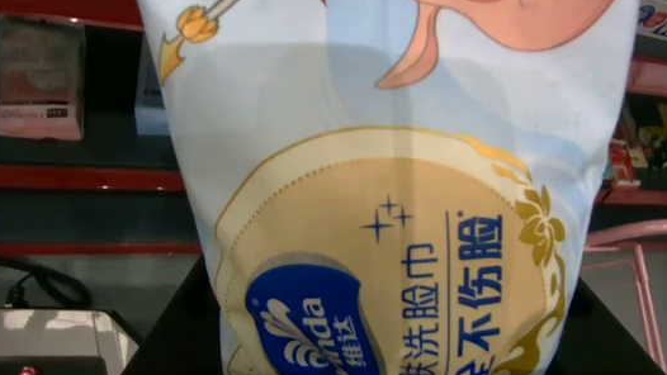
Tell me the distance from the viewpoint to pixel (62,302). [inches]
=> 38.6 inches
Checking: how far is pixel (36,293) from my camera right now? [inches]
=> 38.5 inches
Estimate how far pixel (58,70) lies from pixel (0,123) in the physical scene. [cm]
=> 11.5 centimeters
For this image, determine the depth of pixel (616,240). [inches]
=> 21.8 inches
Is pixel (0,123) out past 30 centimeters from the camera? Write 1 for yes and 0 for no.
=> 1
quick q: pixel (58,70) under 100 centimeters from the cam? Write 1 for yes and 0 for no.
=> 1
